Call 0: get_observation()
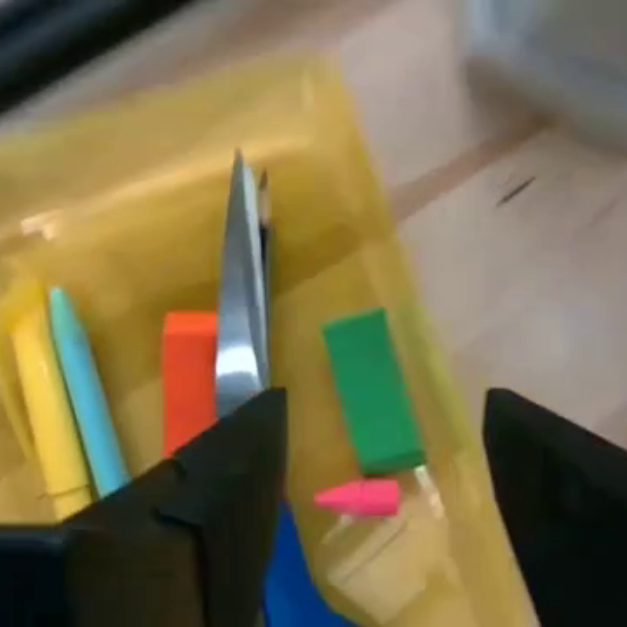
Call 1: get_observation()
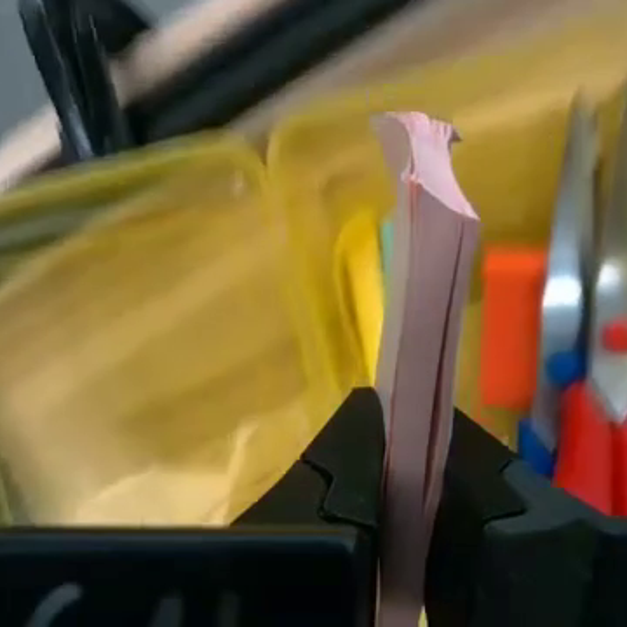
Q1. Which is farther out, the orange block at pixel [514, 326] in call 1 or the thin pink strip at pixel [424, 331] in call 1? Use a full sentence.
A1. As for the orange block at pixel [514, 326] in call 1 and the thin pink strip at pixel [424, 331] in call 1, the farther away is the orange block.

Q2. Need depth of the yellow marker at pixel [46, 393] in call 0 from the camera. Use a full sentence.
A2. In camera coordinates, the yellow marker at pixel [46, 393] in call 0 has a depth of 157 mm.

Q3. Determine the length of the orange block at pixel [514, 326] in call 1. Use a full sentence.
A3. The actual length of the orange block at pixel [514, 326] in call 1 is close to 52 mm.

